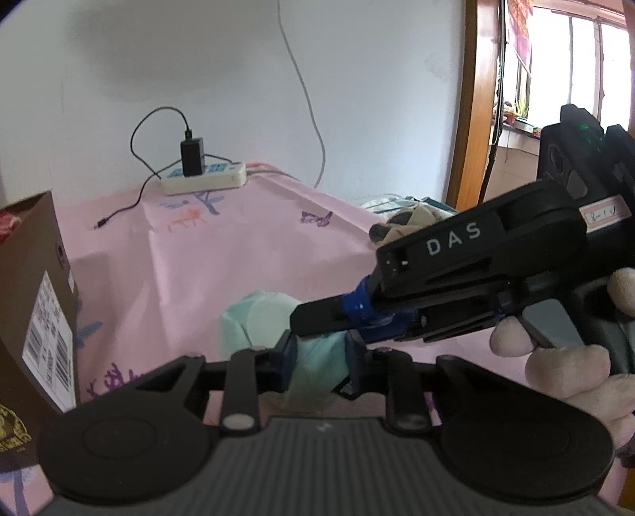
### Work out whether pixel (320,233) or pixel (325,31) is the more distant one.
pixel (325,31)

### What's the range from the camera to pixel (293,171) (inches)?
30.0 inches

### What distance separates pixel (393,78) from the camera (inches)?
32.3 inches

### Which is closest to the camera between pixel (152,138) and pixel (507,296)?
pixel (507,296)

